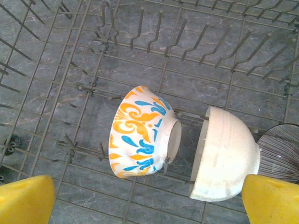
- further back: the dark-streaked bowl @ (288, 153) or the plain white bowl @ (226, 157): The dark-streaked bowl
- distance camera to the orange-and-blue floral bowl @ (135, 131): 21.7 cm
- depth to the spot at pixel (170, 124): 23.2 cm
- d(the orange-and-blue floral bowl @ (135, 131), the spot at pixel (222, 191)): 10.8 cm
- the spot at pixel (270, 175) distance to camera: 28.7 cm
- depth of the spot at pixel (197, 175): 20.4 cm
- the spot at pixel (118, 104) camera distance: 36.0 cm
